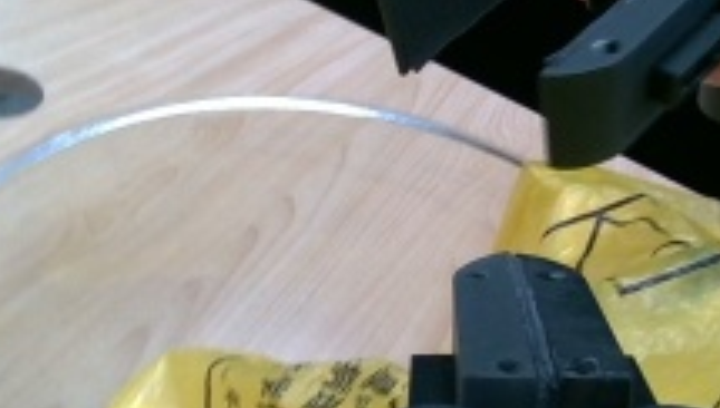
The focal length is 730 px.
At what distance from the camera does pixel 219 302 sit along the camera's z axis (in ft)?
1.114

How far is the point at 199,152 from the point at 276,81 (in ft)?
0.313

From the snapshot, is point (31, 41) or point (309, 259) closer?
point (309, 259)

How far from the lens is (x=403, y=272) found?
1.246ft

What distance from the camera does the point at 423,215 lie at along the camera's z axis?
0.420 m

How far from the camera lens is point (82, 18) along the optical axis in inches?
19.62

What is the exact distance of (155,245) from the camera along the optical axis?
358 mm

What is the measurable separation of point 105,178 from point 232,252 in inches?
3.04

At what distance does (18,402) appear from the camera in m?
0.281

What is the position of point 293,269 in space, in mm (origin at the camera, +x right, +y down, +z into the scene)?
(-32, 33, 366)

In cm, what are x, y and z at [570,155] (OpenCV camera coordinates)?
(3.7, -0.9, 12.6)

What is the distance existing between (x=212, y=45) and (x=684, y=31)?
1.374ft

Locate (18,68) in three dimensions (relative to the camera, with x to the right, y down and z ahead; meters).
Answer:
(-0.189, -0.074, 0.442)

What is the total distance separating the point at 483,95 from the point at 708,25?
42.1cm

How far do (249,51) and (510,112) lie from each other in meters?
0.189

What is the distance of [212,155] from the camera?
419 mm

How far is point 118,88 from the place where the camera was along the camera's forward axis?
0.449m

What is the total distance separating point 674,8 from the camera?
121mm

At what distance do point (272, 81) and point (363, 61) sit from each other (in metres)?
0.079
